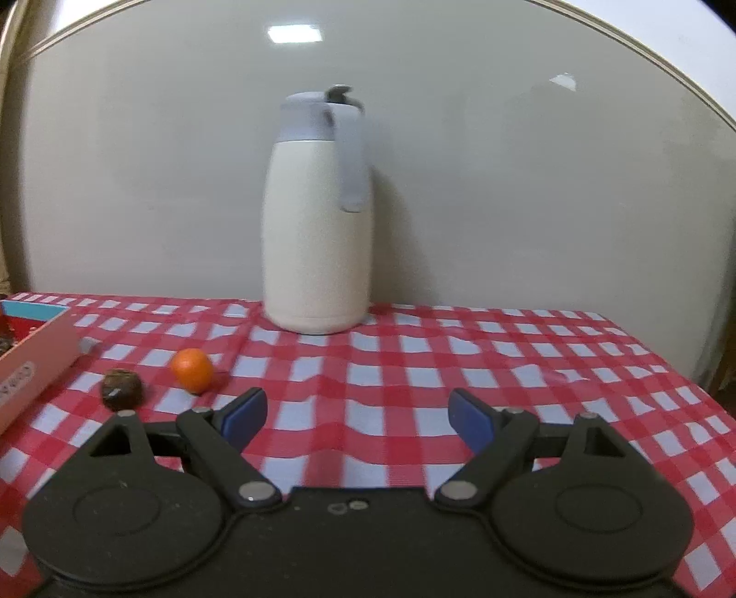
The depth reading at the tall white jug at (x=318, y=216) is 0.33 m.
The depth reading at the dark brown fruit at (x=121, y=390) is 0.22 m.
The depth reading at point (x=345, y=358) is 0.34 m.
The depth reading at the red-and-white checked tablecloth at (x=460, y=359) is 0.35 m.
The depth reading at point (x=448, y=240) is 0.48 m.
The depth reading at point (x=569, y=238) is 0.47 m.
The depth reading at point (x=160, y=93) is 0.39 m.
